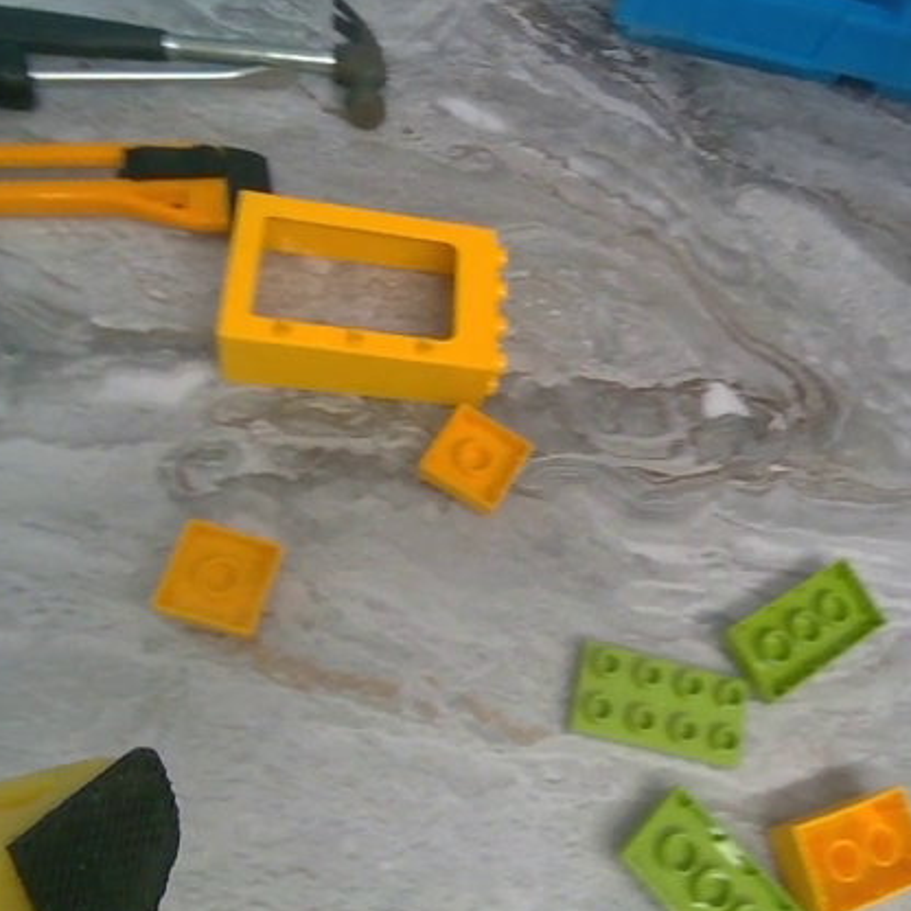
Which is more near to the fingers, the hammer near 353,66 or the green brick near 640,701? Answer in JSON.
Answer:
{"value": "green brick"}
What depth would a depth sensor at the camera report for the orange brick near 850,857, in millimetres? Answer in JSON.
Answer:
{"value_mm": 293}
Lateral shift needed to align the end effector with the orange brick near 850,857, in millimetres? Answer in JSON. Use signs: + is right.
Answer:
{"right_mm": 93}
Which vertical adjustment, up or down in the camera picture, aims the jaws straight at the orange brick near 850,857? Answer in JSON.
Answer:
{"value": "down"}
